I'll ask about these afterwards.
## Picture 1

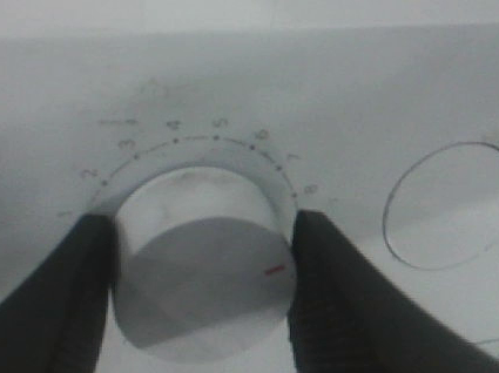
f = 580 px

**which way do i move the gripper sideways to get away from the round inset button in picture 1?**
Left

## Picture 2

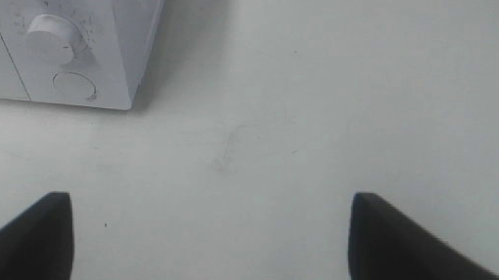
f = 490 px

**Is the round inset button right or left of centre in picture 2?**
Left

